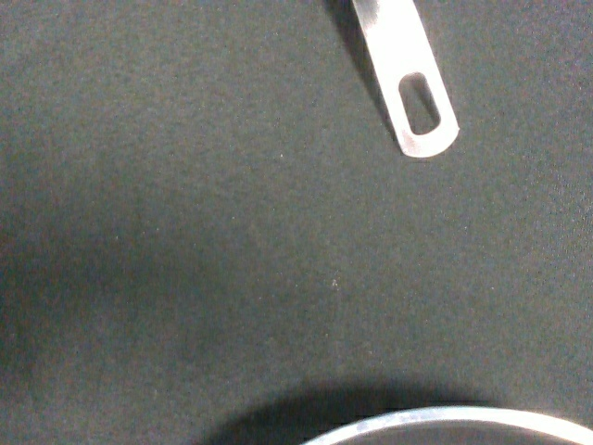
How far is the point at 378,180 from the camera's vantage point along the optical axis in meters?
0.229

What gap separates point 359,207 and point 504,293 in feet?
0.223

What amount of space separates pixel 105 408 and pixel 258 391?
62mm

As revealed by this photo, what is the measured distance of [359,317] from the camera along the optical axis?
0.228 meters

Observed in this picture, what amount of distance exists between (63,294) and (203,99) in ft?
0.317

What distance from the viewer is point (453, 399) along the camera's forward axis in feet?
0.748

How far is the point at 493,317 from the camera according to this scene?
0.749 ft

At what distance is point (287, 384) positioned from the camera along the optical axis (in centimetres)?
22.8

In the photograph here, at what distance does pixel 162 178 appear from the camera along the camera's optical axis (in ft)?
0.749

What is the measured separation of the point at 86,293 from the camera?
8.98 inches

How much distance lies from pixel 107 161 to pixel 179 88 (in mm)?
41

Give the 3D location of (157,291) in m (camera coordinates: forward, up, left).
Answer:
(0.228, -0.028, 0.057)

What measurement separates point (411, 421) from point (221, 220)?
0.341 feet

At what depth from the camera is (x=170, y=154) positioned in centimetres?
22.8

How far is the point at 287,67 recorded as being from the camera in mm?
229

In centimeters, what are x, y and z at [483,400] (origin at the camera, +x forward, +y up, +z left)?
(22.8, -7.1, -7.4)

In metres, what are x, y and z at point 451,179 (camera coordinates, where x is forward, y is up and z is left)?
(0.229, 0.018, -0.062)

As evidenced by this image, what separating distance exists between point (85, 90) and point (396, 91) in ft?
0.408
